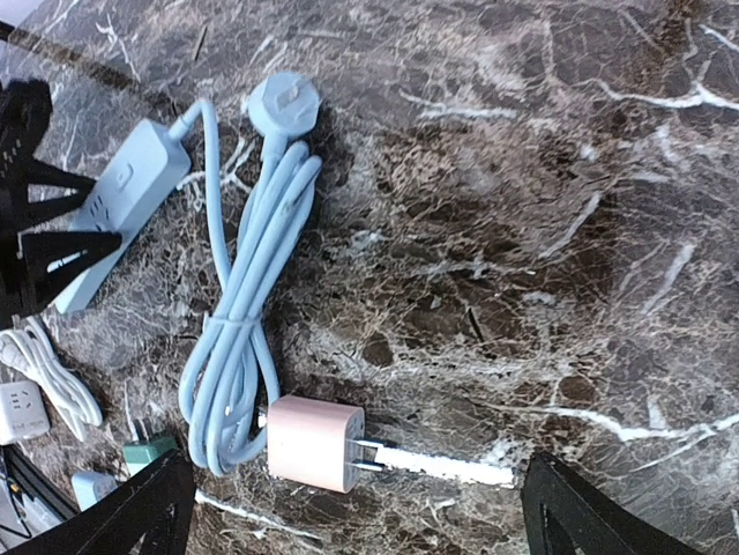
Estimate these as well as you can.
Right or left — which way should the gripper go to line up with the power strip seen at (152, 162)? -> left
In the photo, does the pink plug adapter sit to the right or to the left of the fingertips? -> left
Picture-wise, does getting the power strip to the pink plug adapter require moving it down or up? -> down
